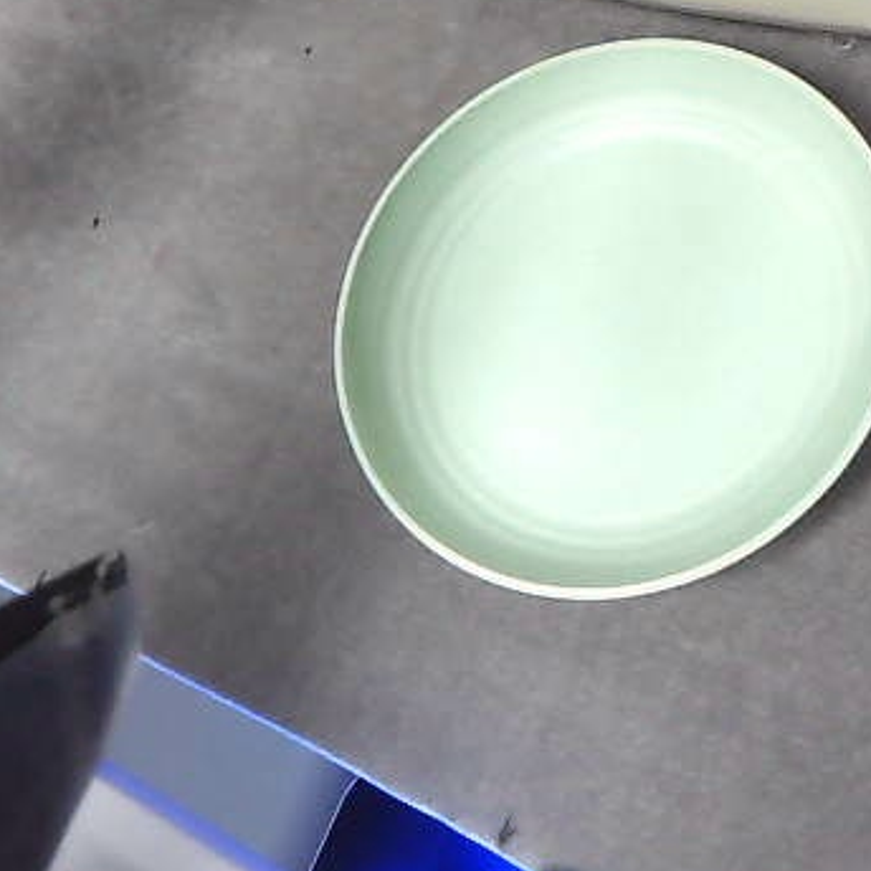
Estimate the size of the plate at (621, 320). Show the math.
Actual span ≈ 19.6 cm
Edges: (411, 531), (835, 107)
Span in the image = √((835 − 411)² + (531 − 107)²) = 600 px
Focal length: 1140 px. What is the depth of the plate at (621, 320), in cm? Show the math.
Depth = focal length × actual span / span in the image = 1140 × 19.6 / 600 = 37.2 cm
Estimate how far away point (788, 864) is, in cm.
32.9
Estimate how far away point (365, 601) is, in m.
0.400
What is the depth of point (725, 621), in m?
0.357
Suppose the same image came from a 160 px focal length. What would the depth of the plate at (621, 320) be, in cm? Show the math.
Depth = focal length × actual span / span in the image = 160 × 19.6 / 600 = 5.2 cm
